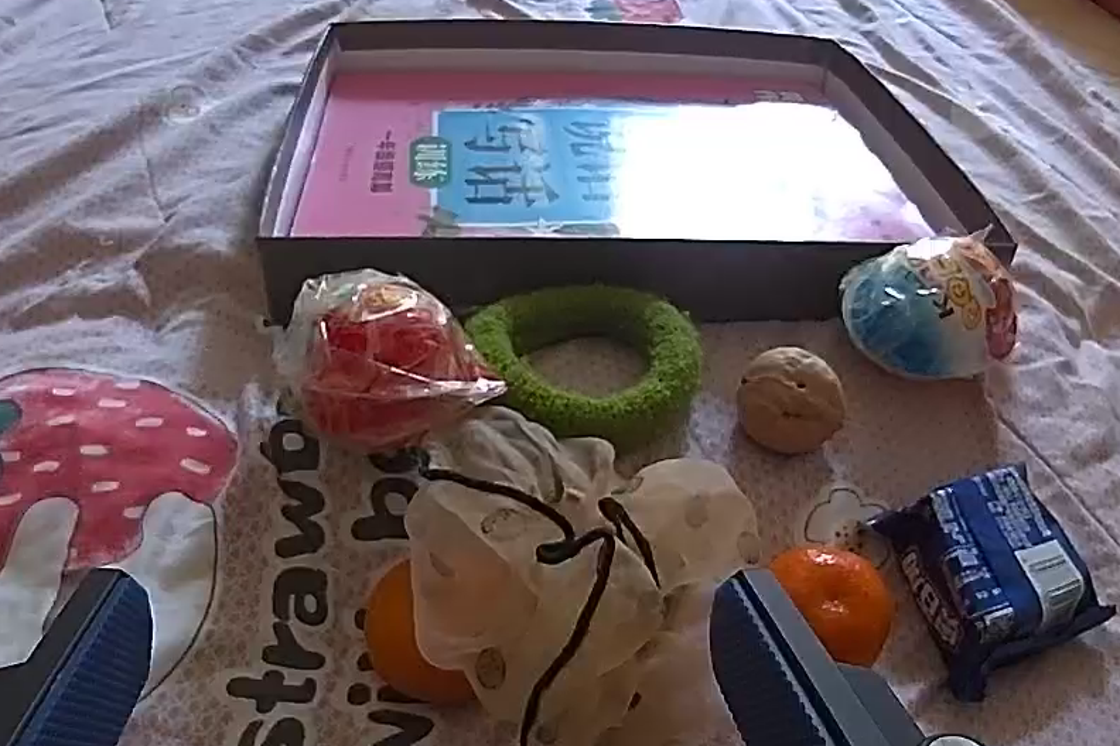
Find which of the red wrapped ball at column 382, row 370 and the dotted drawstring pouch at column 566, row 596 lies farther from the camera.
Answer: The red wrapped ball, it's more distant.
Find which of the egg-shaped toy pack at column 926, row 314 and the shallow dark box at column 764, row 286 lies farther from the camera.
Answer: The shallow dark box, it's more distant.
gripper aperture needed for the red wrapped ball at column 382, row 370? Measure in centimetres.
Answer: Close to 4.8 centimetres.
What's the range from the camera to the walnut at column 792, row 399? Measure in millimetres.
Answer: 252 millimetres, roughly.
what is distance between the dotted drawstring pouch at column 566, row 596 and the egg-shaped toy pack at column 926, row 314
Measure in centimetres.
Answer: About 17.2 centimetres.
